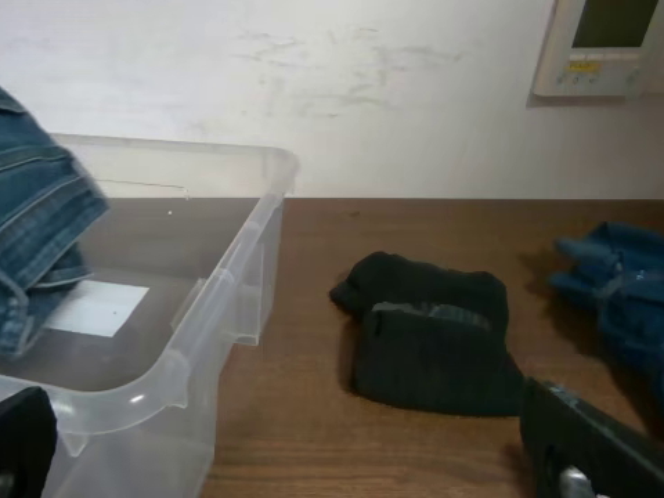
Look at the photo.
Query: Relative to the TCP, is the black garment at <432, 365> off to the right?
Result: yes
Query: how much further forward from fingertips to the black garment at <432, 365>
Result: 17.4 cm
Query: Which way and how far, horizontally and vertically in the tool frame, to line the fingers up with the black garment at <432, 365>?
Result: 11.2 cm to the right, 13.0 cm down
